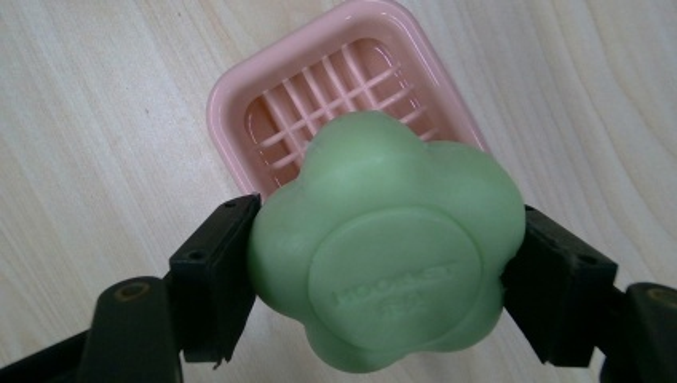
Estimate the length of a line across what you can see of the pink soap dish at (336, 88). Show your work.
True span ≈ 8.6 cm
Opposite edges: (208, 120), (444, 70)
Span in the image = √((444 − 208)² + (120 − 70)²) = 241 px
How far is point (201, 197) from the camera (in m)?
0.159
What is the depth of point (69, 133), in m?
0.158
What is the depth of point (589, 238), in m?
0.157
